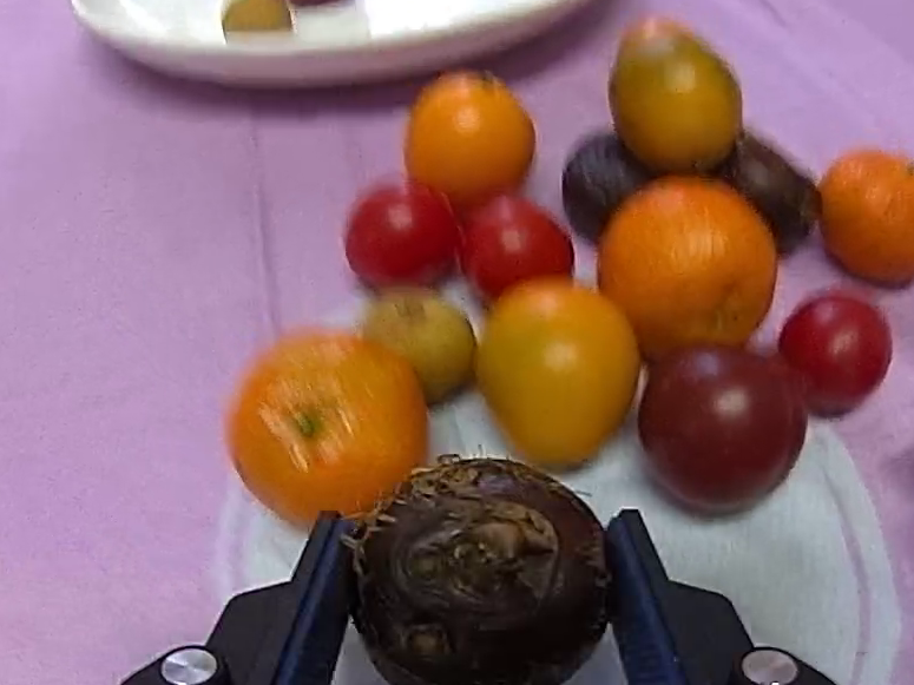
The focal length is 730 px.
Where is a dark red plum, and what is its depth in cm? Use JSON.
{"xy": [721, 428], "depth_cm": 14.2}
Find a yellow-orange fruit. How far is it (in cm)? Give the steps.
Location: (558, 369)
Edges: (519, 285), (601, 449)
Size in the image = sqrt((601 - 519)^2 + (449 - 285)^2) = 183 px
Actual size: about 4.0 cm
Distance from the camera = focal length * actual size / size in the image = 730 * 4.0 / 183 = 16.0 cm
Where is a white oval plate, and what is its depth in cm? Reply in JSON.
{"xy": [487, 39], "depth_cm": 22.9}
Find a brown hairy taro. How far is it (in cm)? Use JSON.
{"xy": [480, 585], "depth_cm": 10.2}
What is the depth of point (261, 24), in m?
0.25
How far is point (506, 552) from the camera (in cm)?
10.3
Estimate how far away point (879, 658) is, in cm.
14.1
